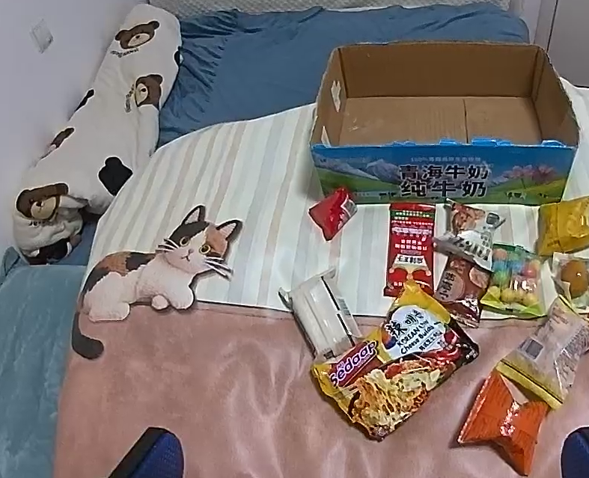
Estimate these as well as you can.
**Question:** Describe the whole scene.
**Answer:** Various packaged items are spread out on a bed covered with striped and pink bedding that has a cat pictured on it. An open cardboard box stands behind them, and a pillow or cushion with bear faces lies to one side. Two dark gripper tips show at the bottom edge of the view.

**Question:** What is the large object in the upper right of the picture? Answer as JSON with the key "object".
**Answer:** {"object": "open cardboard milk box"}

**Question:** How much distance separates the camera from the open cardboard box at (444, 177)? Don't use digits.
**Answer:** twenty-one inches

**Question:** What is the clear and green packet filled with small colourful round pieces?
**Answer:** It looks like a bag of colourful round candies.

